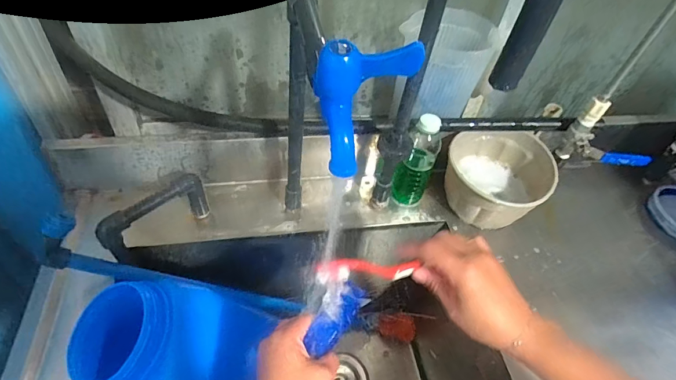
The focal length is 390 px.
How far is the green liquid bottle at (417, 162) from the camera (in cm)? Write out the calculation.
Edges: (436, 115), (400, 205)
Actual span ≈ 16.0 cm
Span in pixels = √((436 - 400)² + (205 - 115)²) = 97 px
Distance = focal length × actual span / span in pixels = 390 × 16.0 / 97 = 64.3 cm
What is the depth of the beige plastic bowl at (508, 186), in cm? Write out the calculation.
Edges: (444, 180), (558, 180)
Actual span ≈ 19.5 cm
Span in pixels = 558 - 444 = 114 px
Distance = focal length × actual span / span in pixels = 390 × 19.5 / 114 = 66.7 cm
